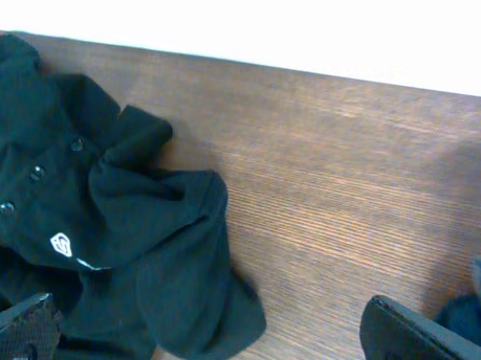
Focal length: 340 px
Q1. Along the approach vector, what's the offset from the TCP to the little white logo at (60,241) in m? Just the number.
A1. 0.171

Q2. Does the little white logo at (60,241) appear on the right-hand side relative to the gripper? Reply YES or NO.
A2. NO

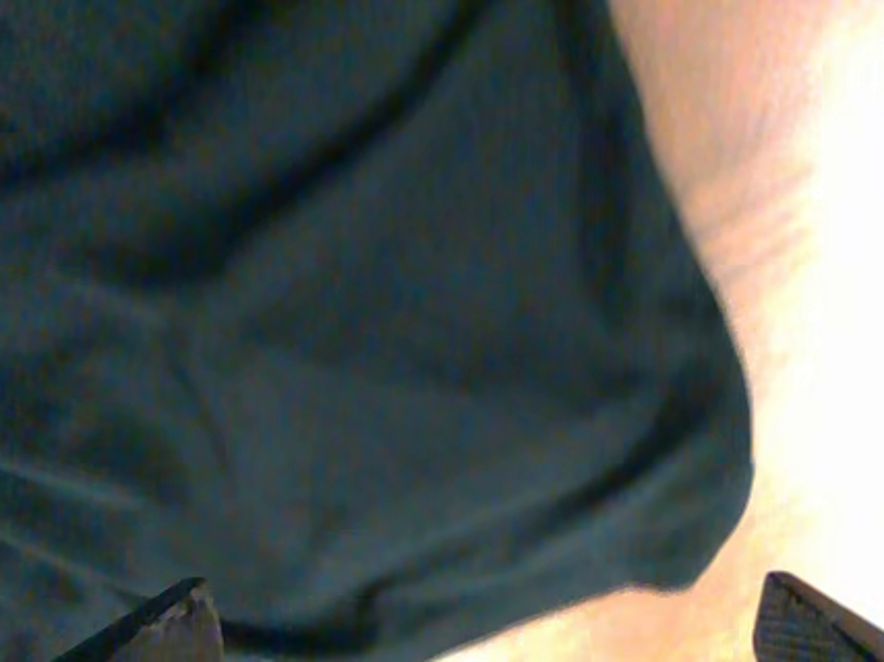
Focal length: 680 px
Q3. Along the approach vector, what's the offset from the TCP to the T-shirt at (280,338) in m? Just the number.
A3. 0.180

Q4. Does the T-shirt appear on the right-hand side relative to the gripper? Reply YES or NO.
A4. NO

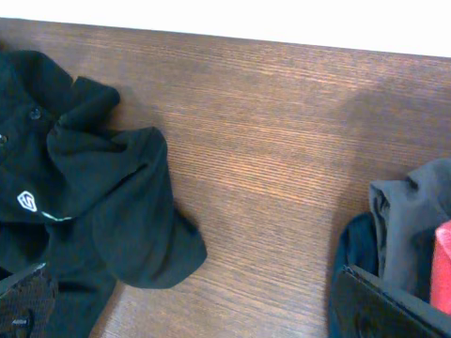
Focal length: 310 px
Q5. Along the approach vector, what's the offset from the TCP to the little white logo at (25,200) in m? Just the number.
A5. 0.182

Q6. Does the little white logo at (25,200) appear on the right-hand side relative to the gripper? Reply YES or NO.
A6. NO

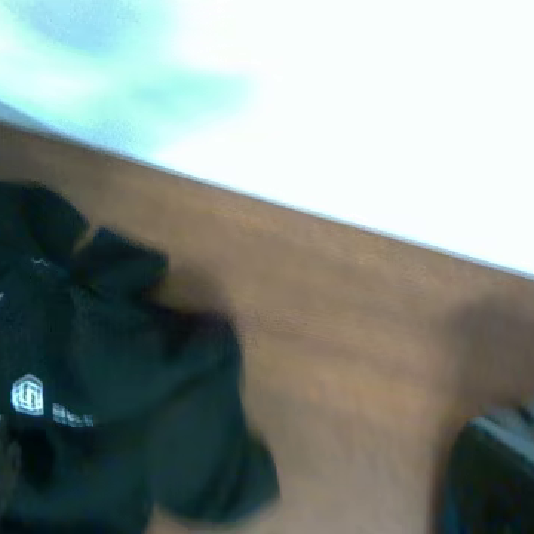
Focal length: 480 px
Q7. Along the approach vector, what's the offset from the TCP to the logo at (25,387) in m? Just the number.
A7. 0.185

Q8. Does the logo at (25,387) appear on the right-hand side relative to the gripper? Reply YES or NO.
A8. NO

